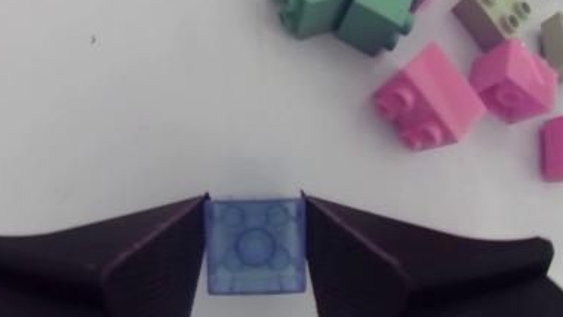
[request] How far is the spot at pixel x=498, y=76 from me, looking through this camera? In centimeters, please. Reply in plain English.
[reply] Relative to the camera, the spot at pixel x=498, y=76 sits at a depth of 11.2 centimetres.
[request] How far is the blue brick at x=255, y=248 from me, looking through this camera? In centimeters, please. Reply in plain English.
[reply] Relative to the camera, the blue brick at x=255, y=248 sits at a depth of 9.6 centimetres.
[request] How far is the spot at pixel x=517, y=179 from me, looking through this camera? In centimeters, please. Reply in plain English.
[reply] Relative to the camera, the spot at pixel x=517, y=179 sits at a depth of 13.6 centimetres.
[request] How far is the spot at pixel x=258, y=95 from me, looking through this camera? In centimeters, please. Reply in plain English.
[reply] Relative to the camera, the spot at pixel x=258, y=95 sits at a depth of 12.9 centimetres.
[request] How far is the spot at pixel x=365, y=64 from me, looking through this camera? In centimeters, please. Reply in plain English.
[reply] Relative to the camera, the spot at pixel x=365, y=64 sits at a depth of 13.4 centimetres.
